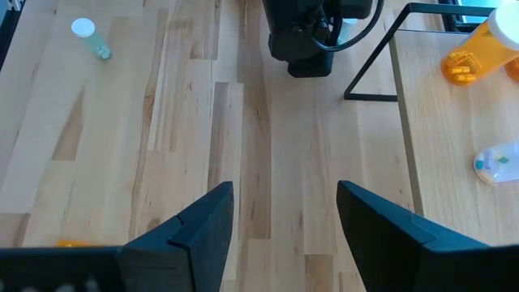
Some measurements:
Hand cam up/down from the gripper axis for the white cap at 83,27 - Up.
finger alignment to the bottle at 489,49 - Right: 17.8 centimetres; up: 5.6 centimetres.
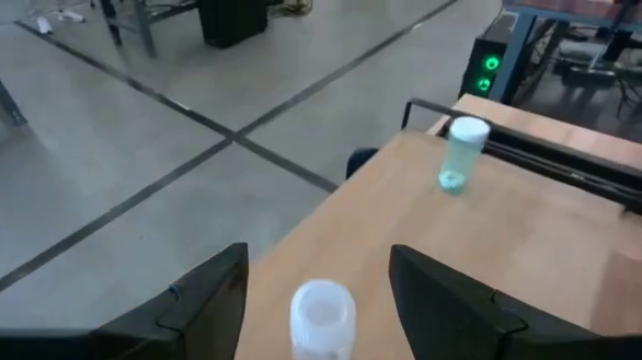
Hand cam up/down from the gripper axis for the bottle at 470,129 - Up.
